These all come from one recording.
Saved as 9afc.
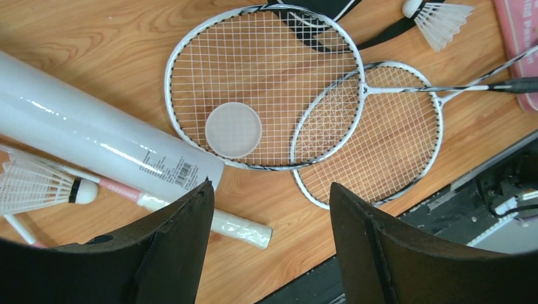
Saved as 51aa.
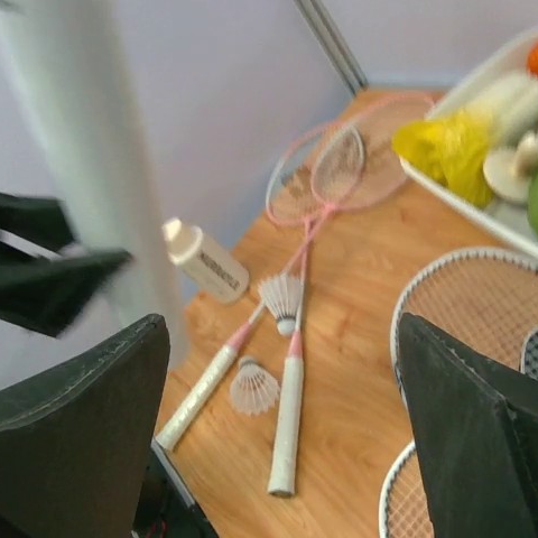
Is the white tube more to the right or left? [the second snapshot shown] left
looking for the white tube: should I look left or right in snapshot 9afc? left
